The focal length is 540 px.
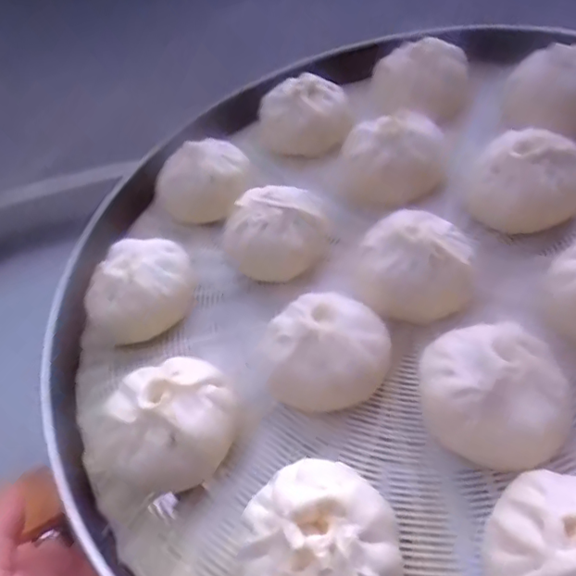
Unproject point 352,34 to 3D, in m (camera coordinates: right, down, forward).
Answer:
(0.084, -0.332, 0.709)

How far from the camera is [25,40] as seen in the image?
1612 mm

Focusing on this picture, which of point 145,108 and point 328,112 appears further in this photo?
point 145,108

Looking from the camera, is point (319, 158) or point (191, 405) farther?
point (319, 158)

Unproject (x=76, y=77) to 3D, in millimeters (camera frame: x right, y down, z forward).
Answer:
(-634, -631, 1619)

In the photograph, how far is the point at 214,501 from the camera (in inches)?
11.59

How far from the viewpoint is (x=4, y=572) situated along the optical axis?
0.879ft

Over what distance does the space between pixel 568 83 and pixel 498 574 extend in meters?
0.33

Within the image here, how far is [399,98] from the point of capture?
461 millimetres

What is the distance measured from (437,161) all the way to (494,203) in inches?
1.97

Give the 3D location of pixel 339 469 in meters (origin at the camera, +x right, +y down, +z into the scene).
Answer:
(0.025, 0.088, 0.262)

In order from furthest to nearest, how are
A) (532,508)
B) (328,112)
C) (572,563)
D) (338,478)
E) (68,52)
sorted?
(68,52)
(328,112)
(338,478)
(532,508)
(572,563)

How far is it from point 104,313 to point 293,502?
0.611 ft

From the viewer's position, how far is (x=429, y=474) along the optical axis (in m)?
0.28

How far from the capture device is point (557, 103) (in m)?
0.41

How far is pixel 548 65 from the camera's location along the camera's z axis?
0.38m

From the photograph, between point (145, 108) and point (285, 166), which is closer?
point (285, 166)

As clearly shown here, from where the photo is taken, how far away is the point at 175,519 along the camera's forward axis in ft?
0.97

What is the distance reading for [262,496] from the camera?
261 mm

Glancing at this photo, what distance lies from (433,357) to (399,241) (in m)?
0.07

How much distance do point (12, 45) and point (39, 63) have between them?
96 millimetres

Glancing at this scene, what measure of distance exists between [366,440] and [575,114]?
0.31m

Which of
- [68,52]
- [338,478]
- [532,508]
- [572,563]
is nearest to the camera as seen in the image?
[572,563]
